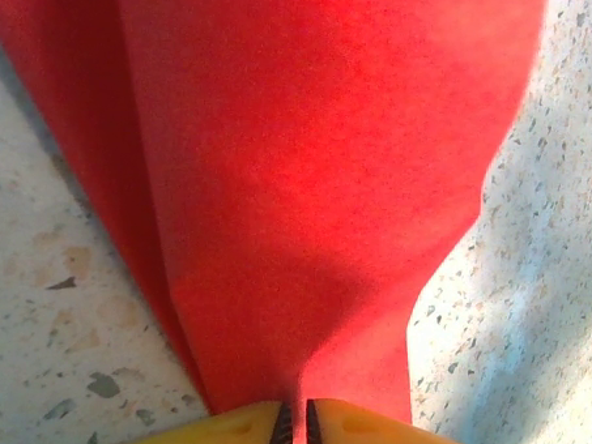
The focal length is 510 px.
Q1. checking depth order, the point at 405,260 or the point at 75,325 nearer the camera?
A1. the point at 75,325

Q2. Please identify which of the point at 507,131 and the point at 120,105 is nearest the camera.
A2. the point at 120,105

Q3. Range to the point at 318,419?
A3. ~3.1 inches

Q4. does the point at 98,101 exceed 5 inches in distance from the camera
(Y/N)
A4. N

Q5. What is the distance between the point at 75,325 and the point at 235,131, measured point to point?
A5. ~1.3 inches

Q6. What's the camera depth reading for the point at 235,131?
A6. ~2.8 inches

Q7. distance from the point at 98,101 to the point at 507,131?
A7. ~3.7 inches

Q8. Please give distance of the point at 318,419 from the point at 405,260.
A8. ~1.5 inches

